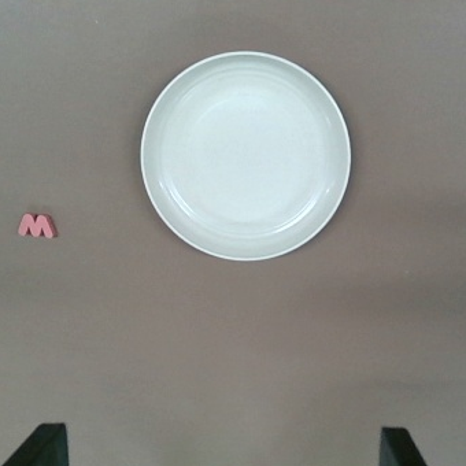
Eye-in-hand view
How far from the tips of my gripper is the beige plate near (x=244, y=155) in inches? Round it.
Looks like 15 inches.
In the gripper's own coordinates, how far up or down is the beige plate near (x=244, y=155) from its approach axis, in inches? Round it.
It's 4 inches up.
